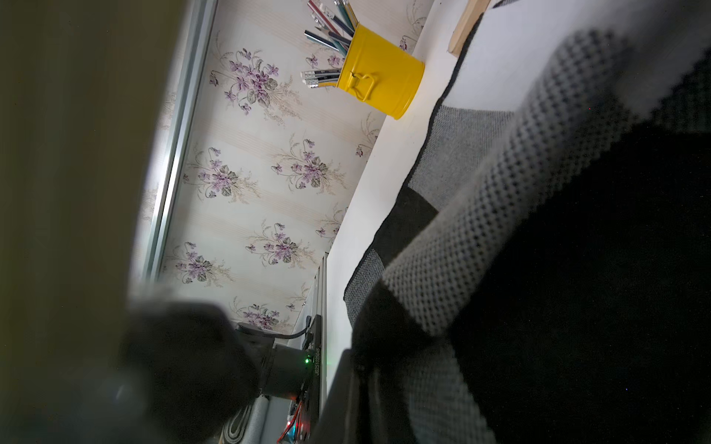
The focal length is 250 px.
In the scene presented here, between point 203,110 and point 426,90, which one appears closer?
point 426,90

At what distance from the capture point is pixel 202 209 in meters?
0.613

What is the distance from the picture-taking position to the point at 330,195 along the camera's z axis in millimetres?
630

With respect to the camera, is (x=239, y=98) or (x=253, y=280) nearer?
(x=239, y=98)

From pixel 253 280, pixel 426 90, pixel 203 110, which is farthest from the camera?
pixel 253 280

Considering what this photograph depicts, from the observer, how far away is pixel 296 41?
51.6 centimetres

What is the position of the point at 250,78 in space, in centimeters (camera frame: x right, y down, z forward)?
(-22.8, -28.2, 53.0)

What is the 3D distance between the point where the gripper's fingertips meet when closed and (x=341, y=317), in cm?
27.3

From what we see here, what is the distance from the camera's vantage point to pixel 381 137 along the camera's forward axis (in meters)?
0.500

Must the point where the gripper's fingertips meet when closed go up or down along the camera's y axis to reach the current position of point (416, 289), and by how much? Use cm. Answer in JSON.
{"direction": "up", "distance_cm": 2.9}

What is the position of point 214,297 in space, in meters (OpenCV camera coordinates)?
(-0.403, 0.201, 0.700)

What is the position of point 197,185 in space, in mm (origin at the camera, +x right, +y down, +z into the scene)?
(-382, -79, 593)

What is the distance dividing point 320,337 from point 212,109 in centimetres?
49.6

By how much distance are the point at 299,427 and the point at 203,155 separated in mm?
541

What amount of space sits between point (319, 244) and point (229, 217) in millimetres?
235

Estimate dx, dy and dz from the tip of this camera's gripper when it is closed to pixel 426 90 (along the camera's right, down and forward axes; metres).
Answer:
(0.093, -0.217, 0.246)

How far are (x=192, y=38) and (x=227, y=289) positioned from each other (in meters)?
0.551

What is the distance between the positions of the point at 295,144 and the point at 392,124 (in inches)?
9.63

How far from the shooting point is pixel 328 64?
0.535m

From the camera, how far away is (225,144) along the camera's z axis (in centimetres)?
56.8

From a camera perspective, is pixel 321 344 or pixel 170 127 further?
pixel 170 127

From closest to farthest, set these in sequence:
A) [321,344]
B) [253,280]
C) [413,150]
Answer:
[413,150]
[321,344]
[253,280]

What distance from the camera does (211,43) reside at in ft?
1.642

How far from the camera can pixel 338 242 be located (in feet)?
1.837

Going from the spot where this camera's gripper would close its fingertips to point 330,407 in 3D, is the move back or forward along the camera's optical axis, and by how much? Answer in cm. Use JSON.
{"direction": "back", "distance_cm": 2.8}

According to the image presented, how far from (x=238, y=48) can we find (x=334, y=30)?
275 mm

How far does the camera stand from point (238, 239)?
25.56 inches
